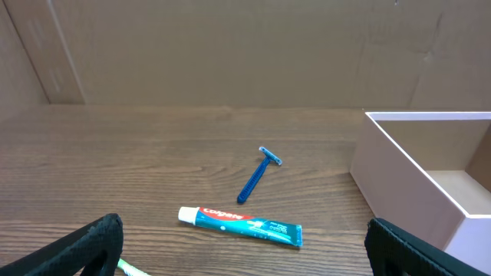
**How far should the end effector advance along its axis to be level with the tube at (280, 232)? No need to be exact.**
Approx. 0.13 m.

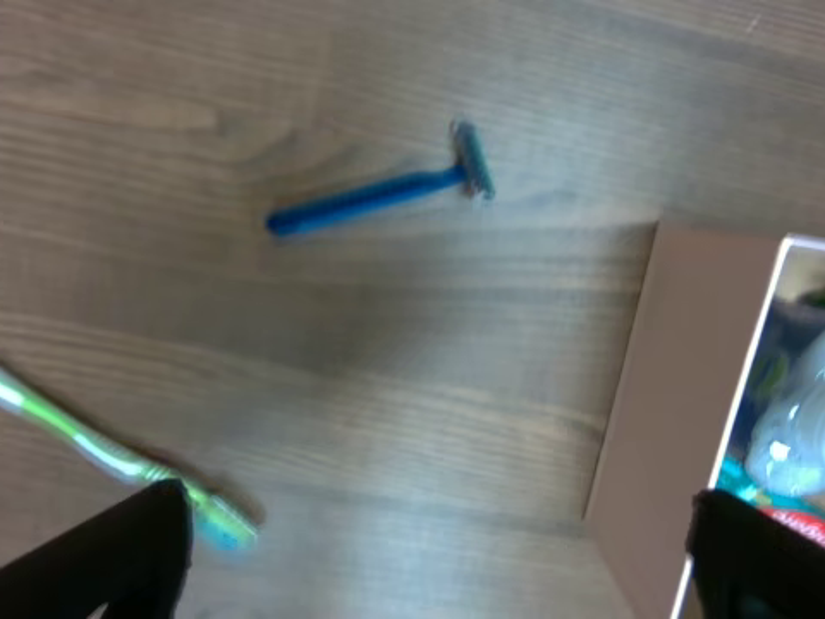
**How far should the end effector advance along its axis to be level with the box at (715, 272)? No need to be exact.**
Approx. 0.15 m.

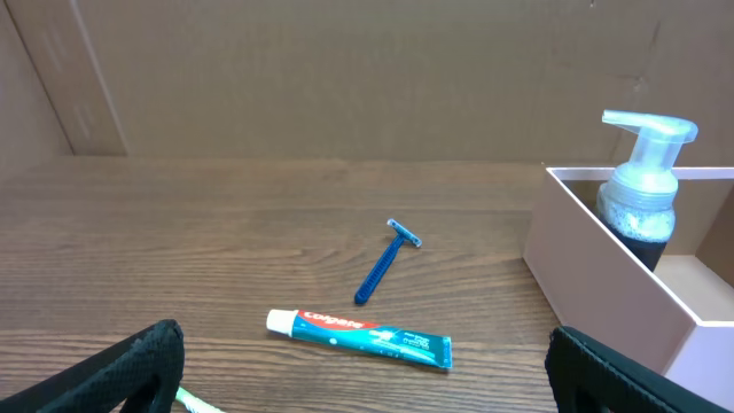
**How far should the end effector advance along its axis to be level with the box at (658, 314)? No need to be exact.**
Approx. 0.09 m.

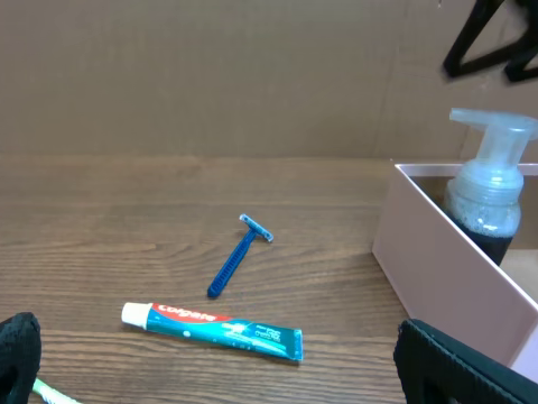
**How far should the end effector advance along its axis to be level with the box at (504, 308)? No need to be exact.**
Approx. 0.09 m.

